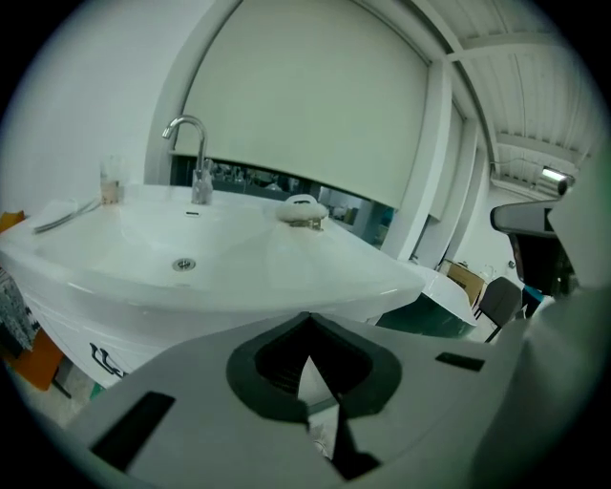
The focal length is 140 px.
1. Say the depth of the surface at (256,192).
47.2 in
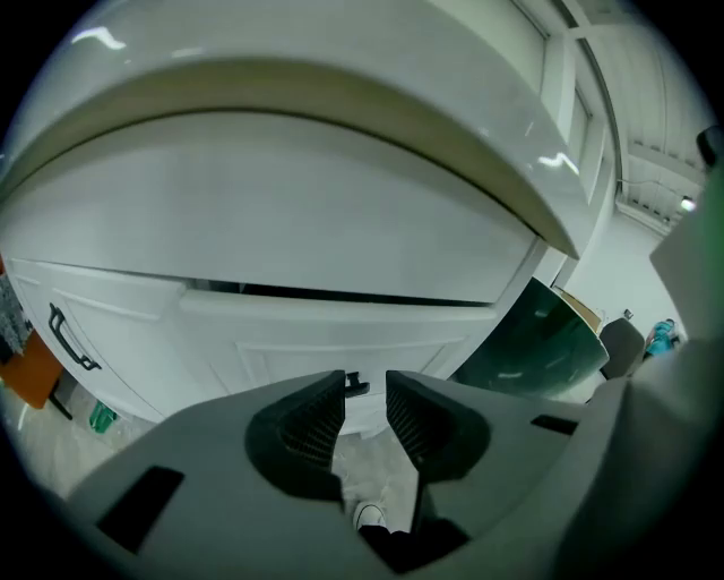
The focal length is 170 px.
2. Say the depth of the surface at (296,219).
3.8 in
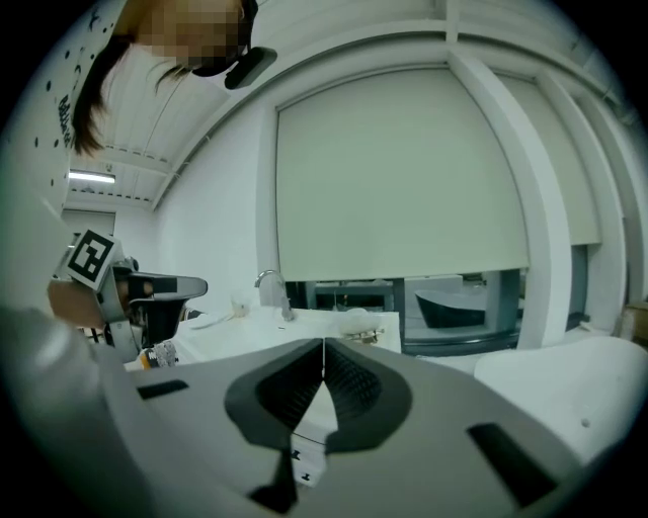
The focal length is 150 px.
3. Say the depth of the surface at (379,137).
29.6 in
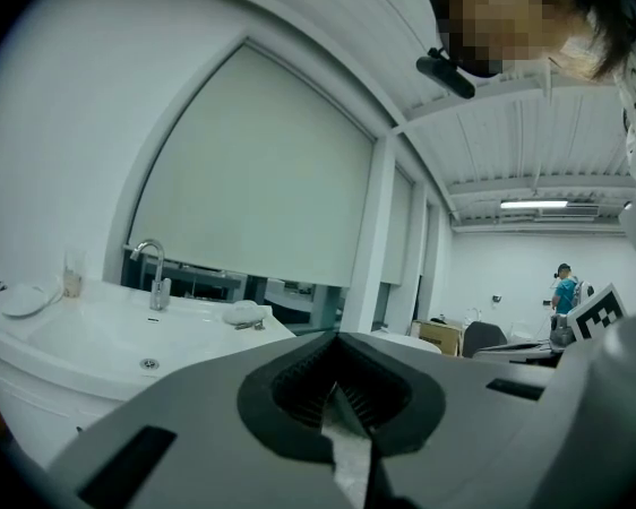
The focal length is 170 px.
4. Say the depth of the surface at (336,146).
51.5 in
